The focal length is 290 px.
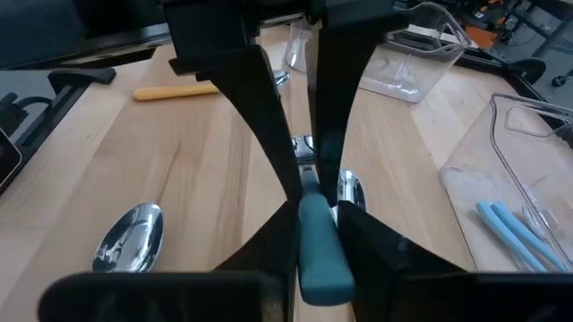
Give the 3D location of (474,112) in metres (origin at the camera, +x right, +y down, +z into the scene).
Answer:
(0.309, -0.081, 0.479)

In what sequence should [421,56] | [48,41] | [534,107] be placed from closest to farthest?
[48,41], [534,107], [421,56]

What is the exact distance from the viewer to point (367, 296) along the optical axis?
0.239ft

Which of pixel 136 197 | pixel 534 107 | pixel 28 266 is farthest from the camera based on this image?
pixel 534 107

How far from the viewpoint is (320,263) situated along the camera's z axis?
0.079 metres

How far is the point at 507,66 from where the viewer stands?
1.995ft

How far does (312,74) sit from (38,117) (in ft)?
0.929

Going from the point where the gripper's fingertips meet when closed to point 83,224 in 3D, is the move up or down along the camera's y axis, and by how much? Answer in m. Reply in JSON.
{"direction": "down", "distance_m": 0.030}

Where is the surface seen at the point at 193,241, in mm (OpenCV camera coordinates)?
(-76, 63, 225)

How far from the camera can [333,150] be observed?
0.117 m

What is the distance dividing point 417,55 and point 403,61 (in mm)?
20

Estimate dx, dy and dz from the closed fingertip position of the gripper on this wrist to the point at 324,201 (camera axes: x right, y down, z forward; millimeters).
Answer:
(3, -2, 7)

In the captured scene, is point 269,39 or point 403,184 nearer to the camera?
point 403,184

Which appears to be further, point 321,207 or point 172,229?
point 172,229

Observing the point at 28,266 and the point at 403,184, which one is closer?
the point at 28,266

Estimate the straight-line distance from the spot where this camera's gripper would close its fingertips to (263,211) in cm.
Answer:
15.5

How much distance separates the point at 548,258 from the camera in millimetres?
283

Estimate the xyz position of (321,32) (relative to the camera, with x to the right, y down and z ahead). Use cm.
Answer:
(1.0, -4.1, 9.1)

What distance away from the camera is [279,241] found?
71mm

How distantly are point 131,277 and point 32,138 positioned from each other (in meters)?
0.300

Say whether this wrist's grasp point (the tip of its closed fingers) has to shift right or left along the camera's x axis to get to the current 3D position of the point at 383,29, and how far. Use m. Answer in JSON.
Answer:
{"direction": "right", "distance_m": 0.019}

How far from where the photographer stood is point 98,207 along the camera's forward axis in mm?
226

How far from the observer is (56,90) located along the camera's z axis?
0.298 m

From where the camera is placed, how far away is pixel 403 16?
90mm

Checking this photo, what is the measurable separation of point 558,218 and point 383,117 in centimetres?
23.8

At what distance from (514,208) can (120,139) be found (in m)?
0.436

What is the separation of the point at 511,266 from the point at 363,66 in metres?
0.292
